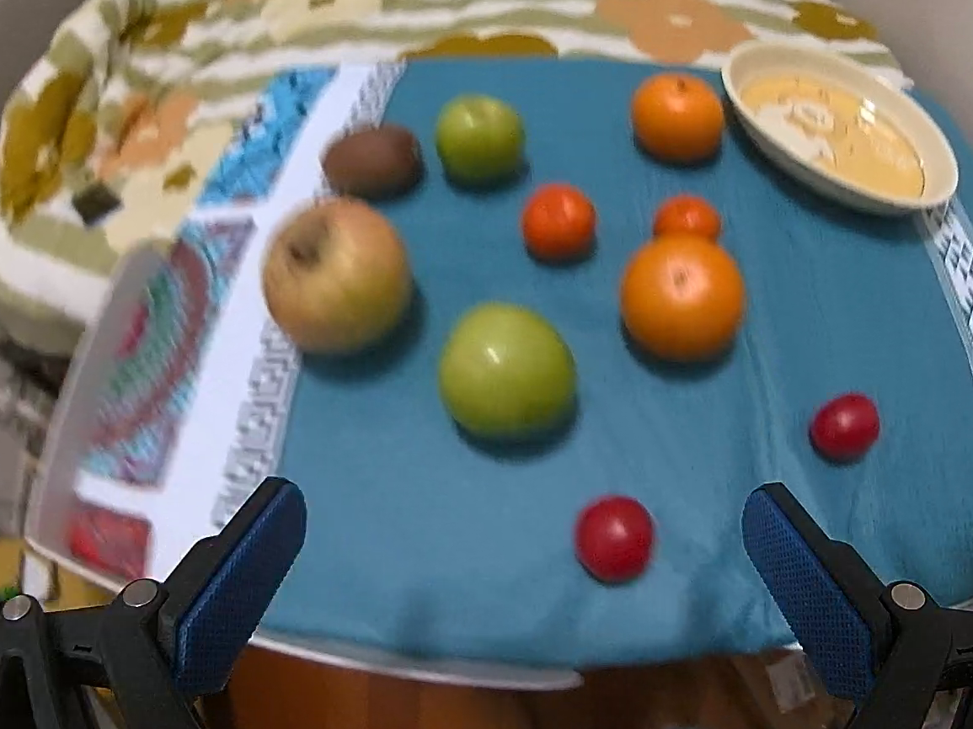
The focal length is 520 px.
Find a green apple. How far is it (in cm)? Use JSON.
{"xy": [509, 372], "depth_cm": 19.1}
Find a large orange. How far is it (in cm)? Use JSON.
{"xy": [681, 296], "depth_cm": 21.2}
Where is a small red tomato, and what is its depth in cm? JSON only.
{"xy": [616, 532], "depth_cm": 17.9}
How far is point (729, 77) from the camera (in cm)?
31.4
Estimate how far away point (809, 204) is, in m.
0.294
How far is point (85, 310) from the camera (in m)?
0.530
